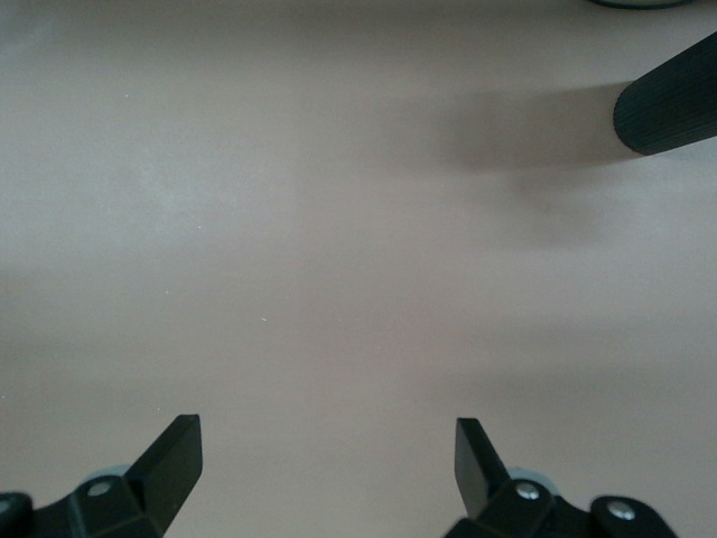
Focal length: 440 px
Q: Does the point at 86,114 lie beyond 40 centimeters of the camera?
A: yes
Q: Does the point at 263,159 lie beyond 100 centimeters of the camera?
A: no
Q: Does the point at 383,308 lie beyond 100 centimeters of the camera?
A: no
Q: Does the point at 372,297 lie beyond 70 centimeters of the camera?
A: no
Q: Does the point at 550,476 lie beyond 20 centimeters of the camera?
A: yes
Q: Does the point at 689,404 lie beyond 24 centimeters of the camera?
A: yes
